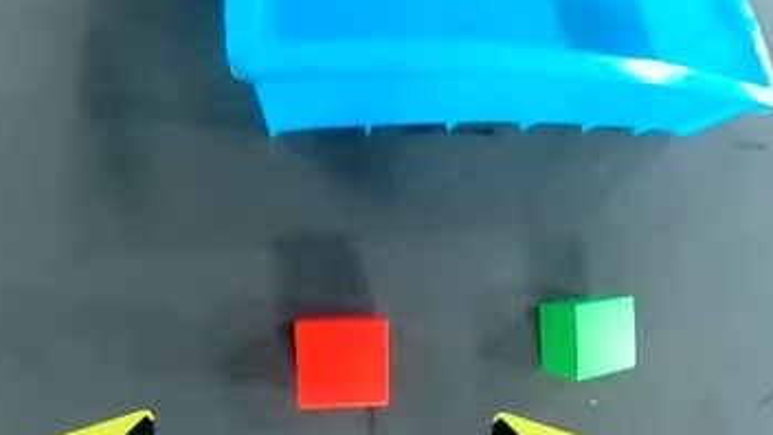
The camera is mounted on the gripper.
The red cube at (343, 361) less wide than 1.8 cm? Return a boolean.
false
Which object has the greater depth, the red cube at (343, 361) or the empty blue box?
the red cube
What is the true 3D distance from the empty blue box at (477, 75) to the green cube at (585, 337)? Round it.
10 cm
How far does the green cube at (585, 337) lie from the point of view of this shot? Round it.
15 cm
